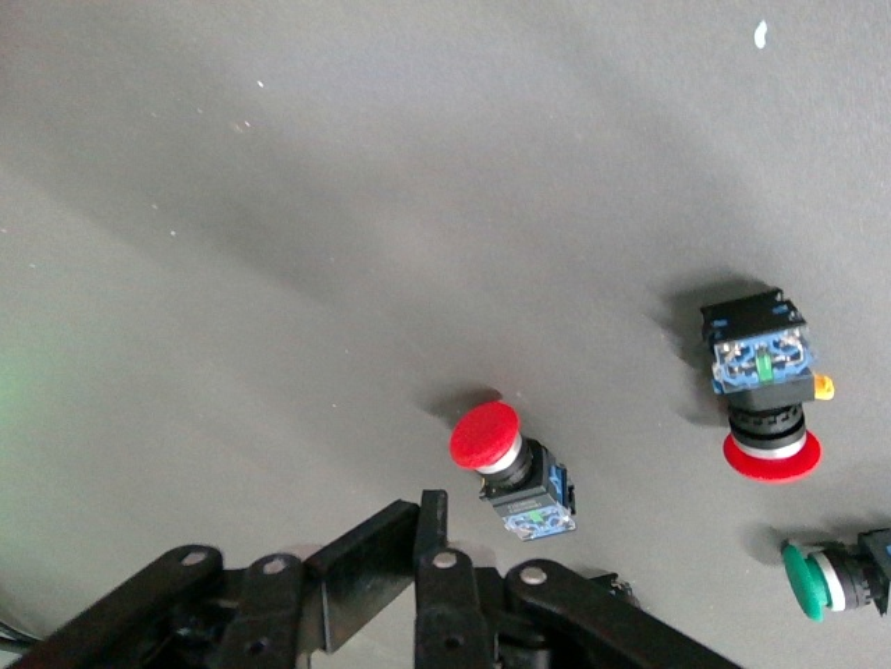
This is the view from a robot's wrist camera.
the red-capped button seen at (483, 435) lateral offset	2.6 cm right.
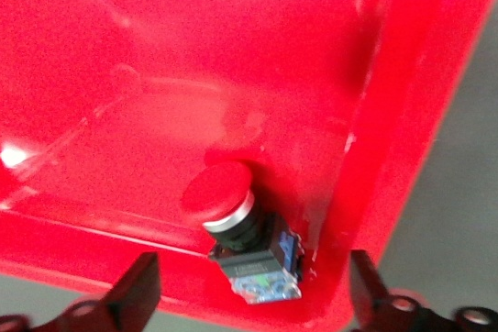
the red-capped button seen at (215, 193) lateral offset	1.9 cm left.
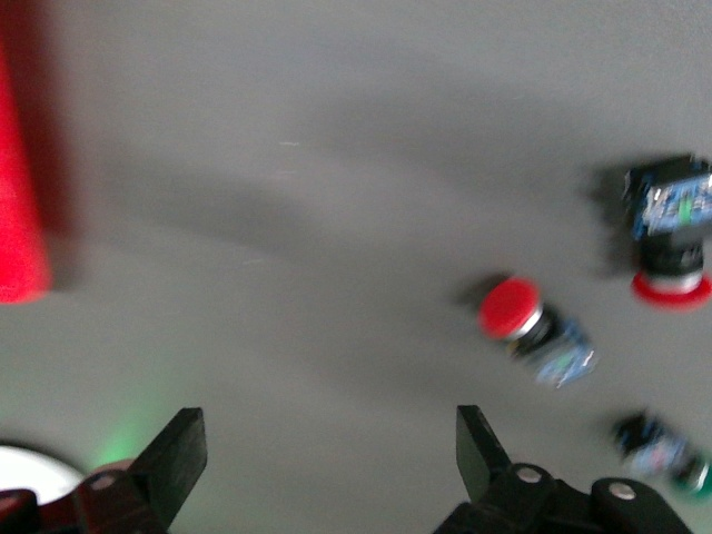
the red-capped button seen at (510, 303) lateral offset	10.6 cm right.
